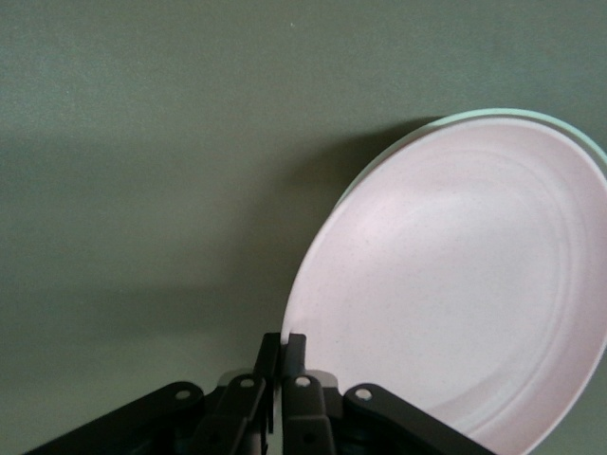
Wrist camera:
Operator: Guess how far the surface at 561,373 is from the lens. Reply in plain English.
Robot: Looks like 194 millimetres.
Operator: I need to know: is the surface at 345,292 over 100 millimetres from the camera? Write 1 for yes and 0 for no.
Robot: 1
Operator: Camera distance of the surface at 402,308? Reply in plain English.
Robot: Somewhere near 180 millimetres.
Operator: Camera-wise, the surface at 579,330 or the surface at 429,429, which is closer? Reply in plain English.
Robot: Should be the surface at 429,429.
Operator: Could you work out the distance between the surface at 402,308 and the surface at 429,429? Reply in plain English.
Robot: Around 88 millimetres, point to point.
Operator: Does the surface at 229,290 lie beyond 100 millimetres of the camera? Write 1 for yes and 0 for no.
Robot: 1
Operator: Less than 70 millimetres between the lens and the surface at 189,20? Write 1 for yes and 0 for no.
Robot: 0
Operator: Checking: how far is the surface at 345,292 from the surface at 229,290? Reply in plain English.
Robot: 81 millimetres or so.
